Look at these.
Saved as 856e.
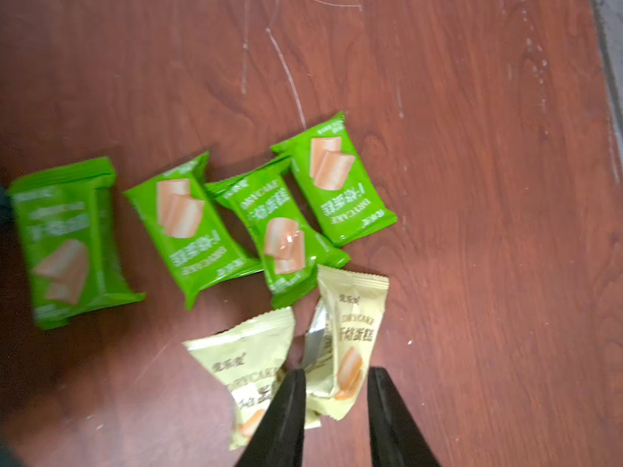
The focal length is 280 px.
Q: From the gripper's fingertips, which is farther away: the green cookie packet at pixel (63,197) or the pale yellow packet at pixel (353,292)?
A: green cookie packet
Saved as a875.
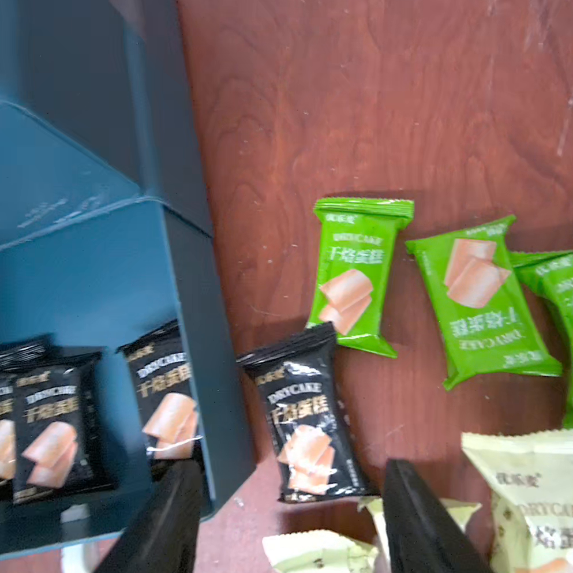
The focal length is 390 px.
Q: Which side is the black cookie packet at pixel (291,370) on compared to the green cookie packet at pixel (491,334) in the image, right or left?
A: left
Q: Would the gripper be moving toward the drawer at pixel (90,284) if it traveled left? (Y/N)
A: Y.
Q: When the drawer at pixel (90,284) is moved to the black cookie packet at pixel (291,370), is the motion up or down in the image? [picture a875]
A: down
